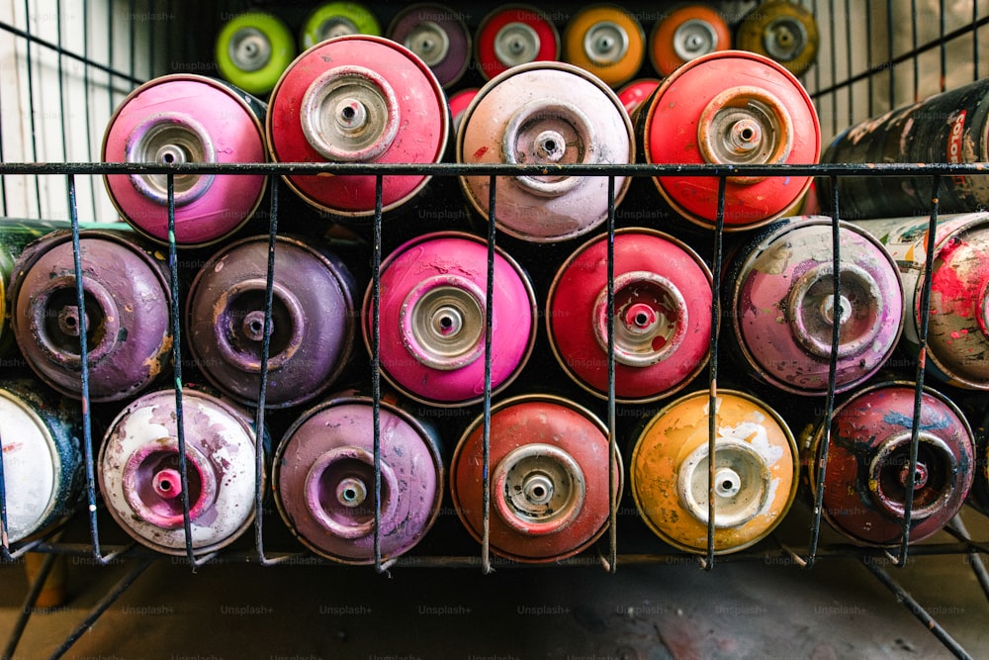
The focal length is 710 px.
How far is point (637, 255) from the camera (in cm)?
26.6
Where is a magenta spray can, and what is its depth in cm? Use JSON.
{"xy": [357, 122], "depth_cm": 25.6}
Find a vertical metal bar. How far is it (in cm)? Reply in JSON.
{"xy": [487, 398], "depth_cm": 24.5}
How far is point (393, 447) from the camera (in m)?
0.26
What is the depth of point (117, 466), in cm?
26.2
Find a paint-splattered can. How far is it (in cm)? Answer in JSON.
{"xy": [729, 136], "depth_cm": 26.2}
